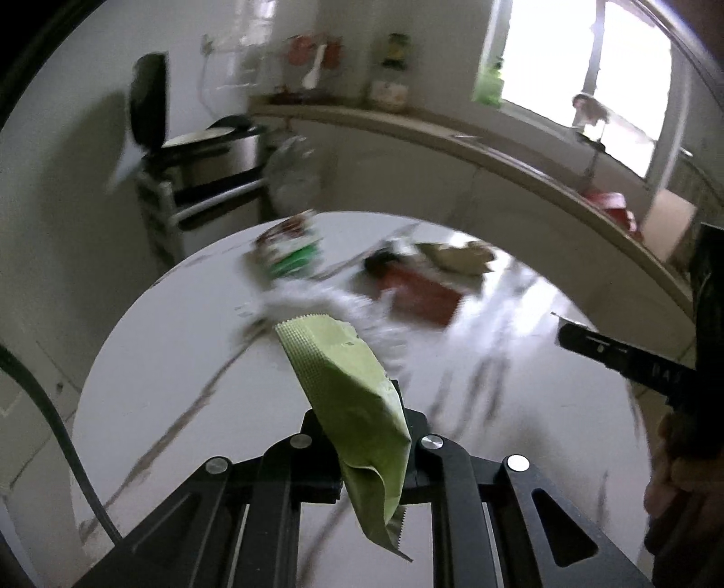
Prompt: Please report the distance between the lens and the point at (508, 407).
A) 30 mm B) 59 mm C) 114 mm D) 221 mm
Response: D

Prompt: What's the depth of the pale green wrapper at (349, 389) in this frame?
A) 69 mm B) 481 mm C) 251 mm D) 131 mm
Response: A

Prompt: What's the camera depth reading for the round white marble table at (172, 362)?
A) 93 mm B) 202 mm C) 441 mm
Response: B

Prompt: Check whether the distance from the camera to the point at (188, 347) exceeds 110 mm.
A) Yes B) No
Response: A

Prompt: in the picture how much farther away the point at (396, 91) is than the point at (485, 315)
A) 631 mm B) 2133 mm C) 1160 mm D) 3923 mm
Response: A

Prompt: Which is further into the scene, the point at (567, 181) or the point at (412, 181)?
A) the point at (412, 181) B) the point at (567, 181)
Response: B

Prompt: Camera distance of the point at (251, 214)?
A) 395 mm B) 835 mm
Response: B

